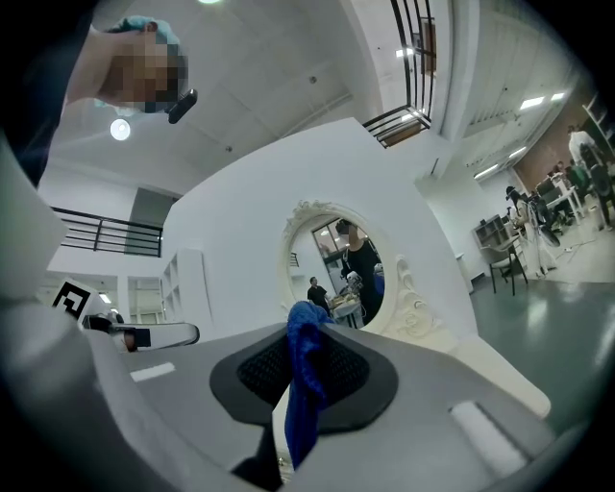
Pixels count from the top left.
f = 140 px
The camera sees point x=316, y=202 at a depth of 67.3 centimetres.
Along the camera's viewing axis, point x=182, y=267 is 110.7 centimetres out.
Weighing point x=397, y=189 against point x=441, y=263 for camera distance, the nearer is point x=441, y=263.
In this image, the depth of point x=219, y=219 is roughly 121.8 centimetres.
From the viewpoint of this photo, point x=335, y=344 is 7.8 centimetres away.
The estimated depth of point x=211, y=224 from the camera is 128.4 centimetres.
